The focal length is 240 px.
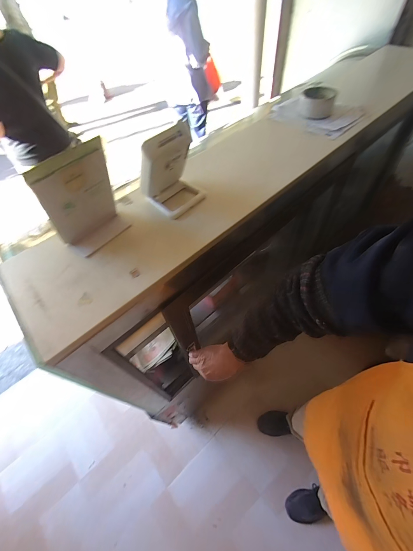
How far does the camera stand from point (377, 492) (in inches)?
13.41

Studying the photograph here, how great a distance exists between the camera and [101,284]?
1.289 ft

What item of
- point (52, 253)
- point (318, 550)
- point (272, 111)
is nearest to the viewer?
point (52, 253)

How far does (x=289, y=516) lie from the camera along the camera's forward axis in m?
1.110

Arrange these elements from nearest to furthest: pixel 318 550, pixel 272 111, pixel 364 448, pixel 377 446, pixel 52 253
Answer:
pixel 377 446, pixel 364 448, pixel 52 253, pixel 272 111, pixel 318 550

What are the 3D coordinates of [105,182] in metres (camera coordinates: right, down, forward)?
(-0.174, -0.161, 0.423)

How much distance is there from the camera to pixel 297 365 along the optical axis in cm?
130.0

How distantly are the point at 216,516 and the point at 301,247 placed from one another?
130.9 centimetres

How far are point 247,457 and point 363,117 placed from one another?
1.463 metres

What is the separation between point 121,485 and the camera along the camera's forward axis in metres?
1.194

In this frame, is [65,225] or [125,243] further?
[125,243]

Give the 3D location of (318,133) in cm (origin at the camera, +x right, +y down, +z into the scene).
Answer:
(27.9, -35.4, 61.1)

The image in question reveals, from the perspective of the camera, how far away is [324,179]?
62.0 cm

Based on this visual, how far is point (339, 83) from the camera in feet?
3.186

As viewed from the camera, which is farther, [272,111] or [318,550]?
[318,550]

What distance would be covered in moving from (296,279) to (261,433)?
4.005 ft

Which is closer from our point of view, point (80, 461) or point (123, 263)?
point (123, 263)

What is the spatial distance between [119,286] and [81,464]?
1366 mm

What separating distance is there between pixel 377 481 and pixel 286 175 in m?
0.610

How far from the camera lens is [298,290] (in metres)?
0.373

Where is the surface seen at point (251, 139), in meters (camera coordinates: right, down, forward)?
(0.106, -0.323, 0.579)

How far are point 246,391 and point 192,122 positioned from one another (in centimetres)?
239.5

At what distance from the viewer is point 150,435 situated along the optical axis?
1312mm
